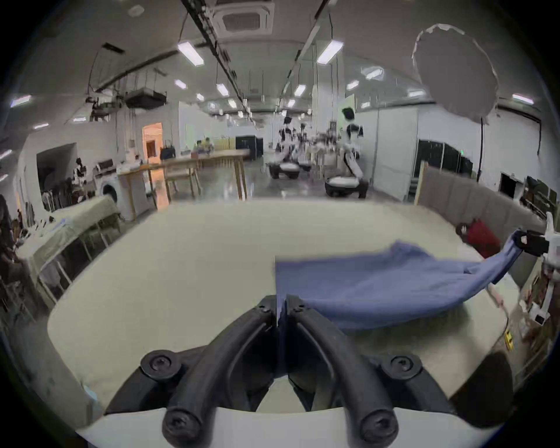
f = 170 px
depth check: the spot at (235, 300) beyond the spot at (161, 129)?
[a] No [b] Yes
a
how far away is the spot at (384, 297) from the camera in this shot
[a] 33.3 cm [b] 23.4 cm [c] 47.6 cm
a
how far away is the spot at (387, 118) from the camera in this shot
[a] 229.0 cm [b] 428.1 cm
a
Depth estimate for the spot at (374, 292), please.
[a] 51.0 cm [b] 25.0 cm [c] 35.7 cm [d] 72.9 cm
c
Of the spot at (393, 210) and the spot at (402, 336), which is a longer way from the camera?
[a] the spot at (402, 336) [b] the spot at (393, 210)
b
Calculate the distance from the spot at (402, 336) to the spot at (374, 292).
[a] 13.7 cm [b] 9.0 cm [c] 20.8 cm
a
